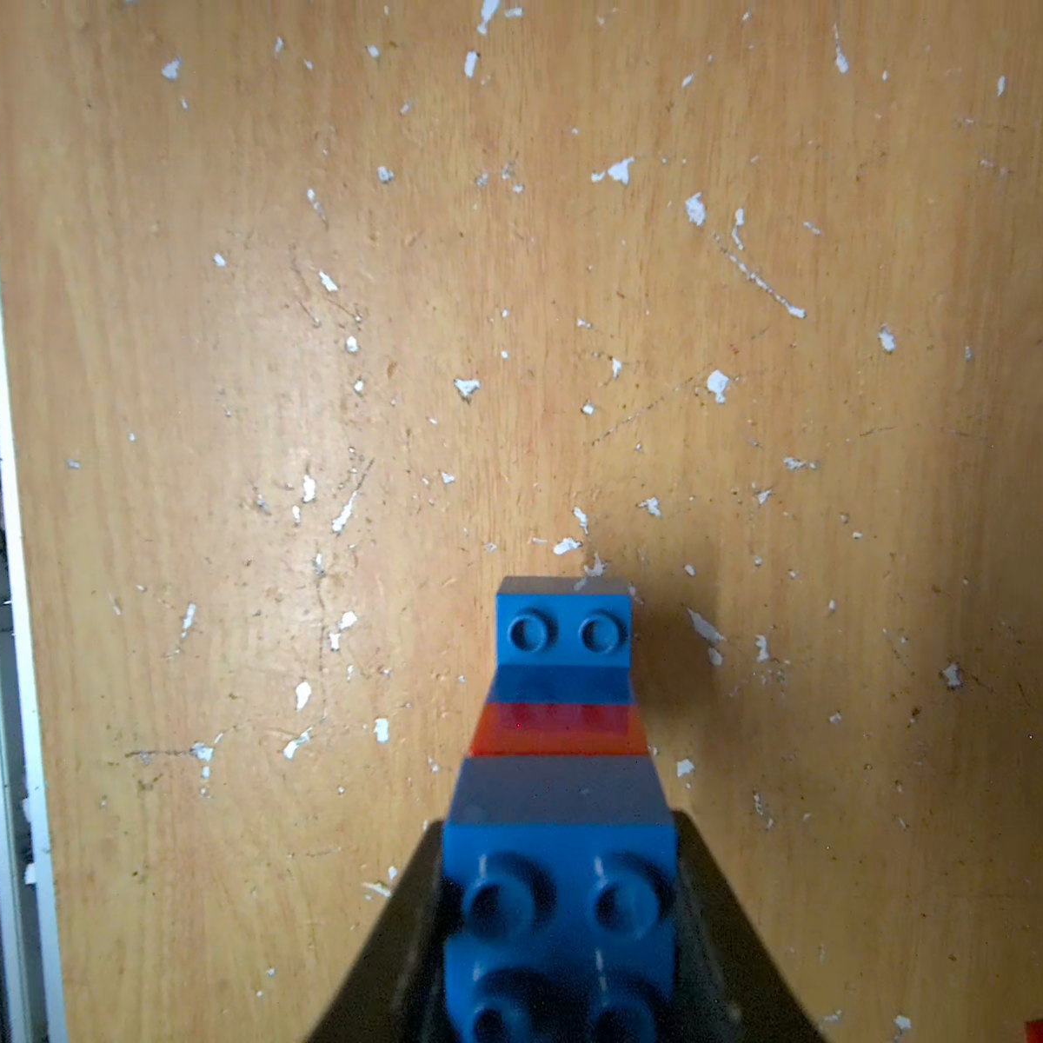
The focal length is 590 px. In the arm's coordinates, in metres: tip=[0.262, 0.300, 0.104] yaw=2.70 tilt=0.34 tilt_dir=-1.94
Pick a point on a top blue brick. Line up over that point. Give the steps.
Top blue brick: pixel (561, 621)
Where the gripper would land: (543, 850)
Offset right in the picture: about 0.003 m
Offset up in the picture: about 0.025 m
Picture right, in the arm's axes = (cos(yaw), sin(yaw)) = (cos(2.70), sin(2.70)) = (-0.904, 0.427)
Picture up, in the arm's axes = (-sin(yaw), cos(yaw)) = (-0.427, -0.904)
Move = offset right * picture right + offset up * picture up = 0.003 * (-0.904, 0.427) + 0.025 * (-0.427, -0.904) = (-0.013, -0.021) m
Target = tip + move = (0.262, 0.300) + (-0.013, -0.021) = (0.249, 0.279) m
Distance to move = sqrt((-0.013)^2 + (-0.021)^2) = 0.025 m
Lined up to begin with (within 0.02 m)? 0.025 >= 0.02, so no
